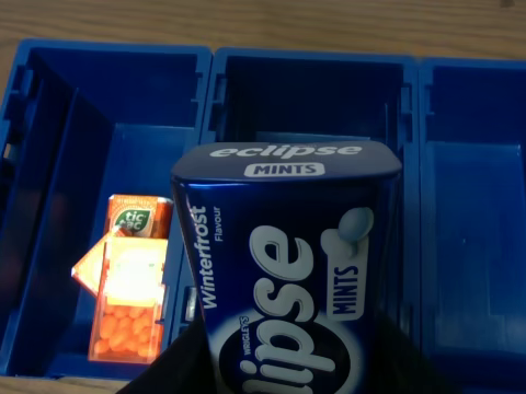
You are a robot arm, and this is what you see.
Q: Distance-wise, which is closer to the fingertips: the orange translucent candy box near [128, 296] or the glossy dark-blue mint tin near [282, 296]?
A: The glossy dark-blue mint tin.
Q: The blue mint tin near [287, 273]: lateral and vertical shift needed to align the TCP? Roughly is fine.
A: 0.00 meters to the left; 0.03 meters up.
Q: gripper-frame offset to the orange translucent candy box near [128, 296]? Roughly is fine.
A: 0.09 meters to the left; 0.06 meters down; 0.06 meters forward.
